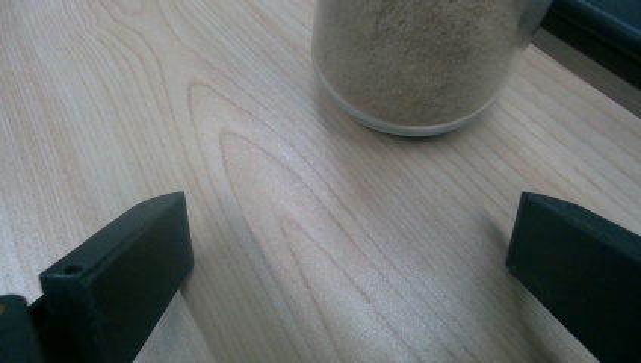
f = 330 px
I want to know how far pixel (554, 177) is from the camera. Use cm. Roughly 12.4 cm from the viewpoint.
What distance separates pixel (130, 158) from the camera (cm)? Looks like 12.8 cm.
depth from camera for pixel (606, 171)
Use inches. Maybe 4.9 in.
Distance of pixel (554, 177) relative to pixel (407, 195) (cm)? approx 5.8 cm
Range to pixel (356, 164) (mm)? Depth: 127 mm.
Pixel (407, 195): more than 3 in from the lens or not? Yes
